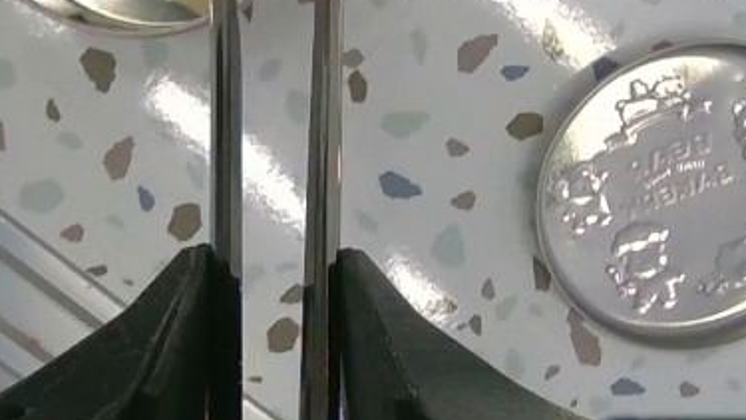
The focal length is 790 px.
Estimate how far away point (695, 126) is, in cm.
33.7
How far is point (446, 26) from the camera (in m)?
0.331
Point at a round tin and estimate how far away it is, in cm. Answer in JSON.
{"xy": [697, 206], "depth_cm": 34.5}
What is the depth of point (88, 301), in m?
0.363
